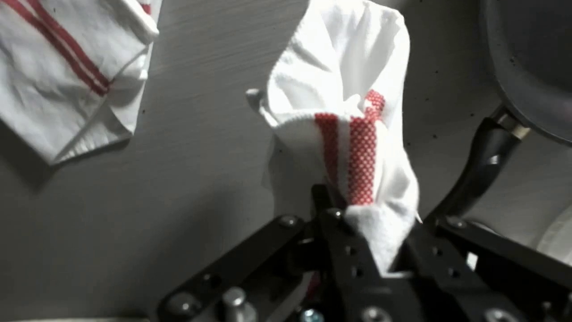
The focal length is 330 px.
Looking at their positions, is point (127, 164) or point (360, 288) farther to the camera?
point (127, 164)

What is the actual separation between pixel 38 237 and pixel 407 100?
1.689ft

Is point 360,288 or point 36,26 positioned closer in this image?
point 360,288

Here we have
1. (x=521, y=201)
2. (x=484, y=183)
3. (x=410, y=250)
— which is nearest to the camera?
(x=410, y=250)

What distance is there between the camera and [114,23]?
0.999ft

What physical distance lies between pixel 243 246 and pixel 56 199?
0.431 m

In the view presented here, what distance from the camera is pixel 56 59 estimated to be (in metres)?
0.334

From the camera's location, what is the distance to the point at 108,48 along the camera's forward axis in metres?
0.315

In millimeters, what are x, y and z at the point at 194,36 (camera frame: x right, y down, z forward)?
(-91, -124, 326)

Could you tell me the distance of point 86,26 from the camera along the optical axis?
1.027 feet

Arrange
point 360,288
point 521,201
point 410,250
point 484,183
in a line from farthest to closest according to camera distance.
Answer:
point 521,201
point 484,183
point 410,250
point 360,288

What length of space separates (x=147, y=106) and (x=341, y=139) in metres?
0.297

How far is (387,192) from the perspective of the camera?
0.125 meters

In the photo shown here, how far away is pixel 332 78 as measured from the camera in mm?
153

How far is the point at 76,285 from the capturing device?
0.490 m

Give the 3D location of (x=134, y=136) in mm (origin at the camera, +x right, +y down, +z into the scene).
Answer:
(-175, -29, 376)

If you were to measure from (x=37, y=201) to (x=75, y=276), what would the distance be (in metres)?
0.127

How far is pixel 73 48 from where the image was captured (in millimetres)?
325

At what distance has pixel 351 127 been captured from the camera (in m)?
0.121

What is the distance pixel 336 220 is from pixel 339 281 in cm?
3.6

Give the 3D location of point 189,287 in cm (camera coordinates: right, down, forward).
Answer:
(-2.6, 3.4, 8.8)

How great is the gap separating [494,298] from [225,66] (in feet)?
1.017

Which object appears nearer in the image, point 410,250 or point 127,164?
point 410,250
